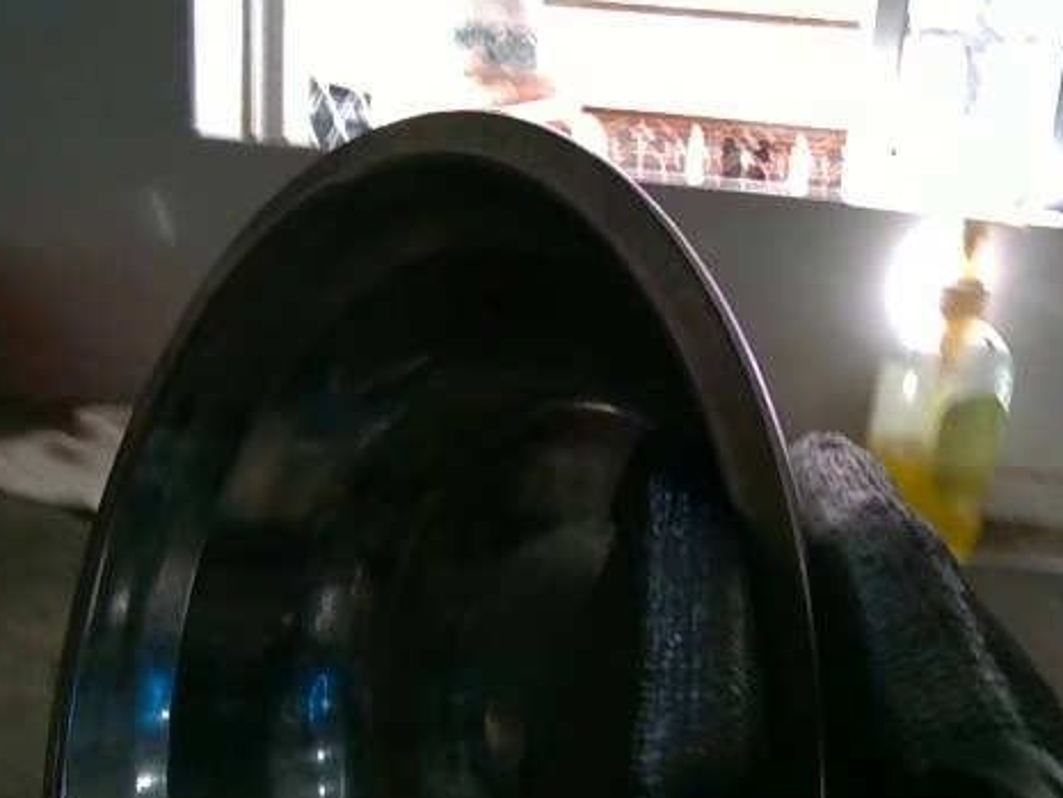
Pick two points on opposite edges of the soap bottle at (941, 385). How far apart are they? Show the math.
Real size ≈ 6.9 cm
Endpoints: (881, 372), (1009, 400)
Apparent size = √((1009 − 881)² + (400 − 372)²) = 131 px
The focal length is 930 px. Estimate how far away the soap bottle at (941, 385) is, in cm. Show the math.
Depth = focal length × real size ÷ apparent size = 930 × 6.9 ÷ 131 = 49.0 cm
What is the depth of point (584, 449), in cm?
14.6
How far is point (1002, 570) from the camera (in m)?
0.52
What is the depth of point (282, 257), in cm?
14.6
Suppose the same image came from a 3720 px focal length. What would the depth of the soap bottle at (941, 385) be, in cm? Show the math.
Depth = focal length × real size ÷ apparent size = 3720 × 6.9 ÷ 131 = 195.9 cm
